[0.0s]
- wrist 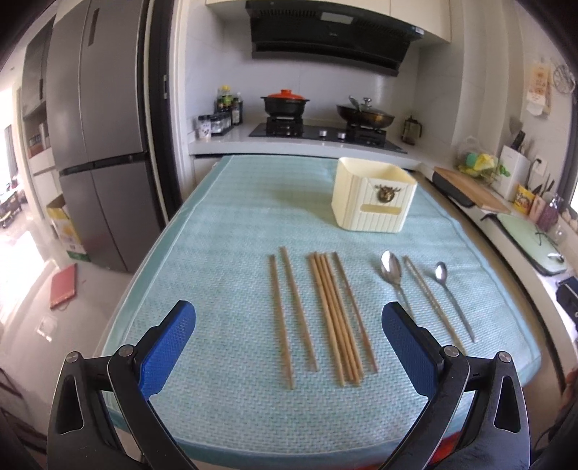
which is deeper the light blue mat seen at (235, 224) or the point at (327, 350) The light blue mat seen at (235, 224), by depth.
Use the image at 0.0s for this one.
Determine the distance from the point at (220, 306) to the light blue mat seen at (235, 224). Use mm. Estimated: 206 millimeters.
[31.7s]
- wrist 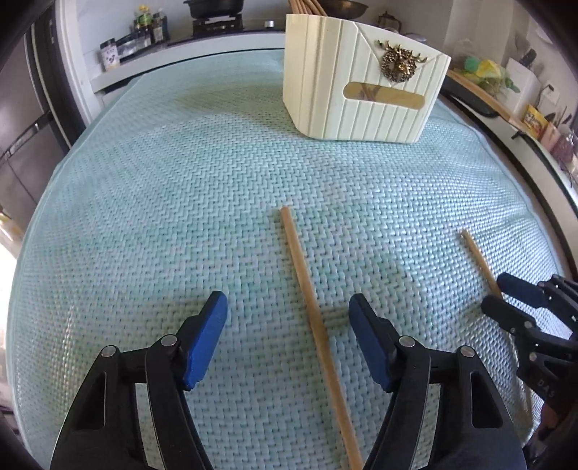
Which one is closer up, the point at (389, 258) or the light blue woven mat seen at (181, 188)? Should be the point at (389, 258).
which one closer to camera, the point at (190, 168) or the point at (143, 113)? It looks like the point at (190, 168) is nearer.
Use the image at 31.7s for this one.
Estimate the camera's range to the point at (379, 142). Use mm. About 216 millimeters from the camera.
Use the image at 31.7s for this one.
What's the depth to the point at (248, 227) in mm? The camera is 147 millimeters from the point at (248, 227).
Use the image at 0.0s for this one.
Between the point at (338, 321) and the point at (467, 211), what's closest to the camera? The point at (338, 321) sits closer.
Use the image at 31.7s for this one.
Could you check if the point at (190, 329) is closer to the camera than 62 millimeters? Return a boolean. false
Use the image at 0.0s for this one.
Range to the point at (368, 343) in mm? That's 255 millimeters.
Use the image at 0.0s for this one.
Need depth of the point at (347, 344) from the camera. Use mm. 255 millimeters from the camera.
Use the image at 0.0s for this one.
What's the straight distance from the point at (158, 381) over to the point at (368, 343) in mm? They're about 260 millimeters apart.
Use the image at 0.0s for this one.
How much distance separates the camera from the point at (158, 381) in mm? 63 millimeters from the camera.
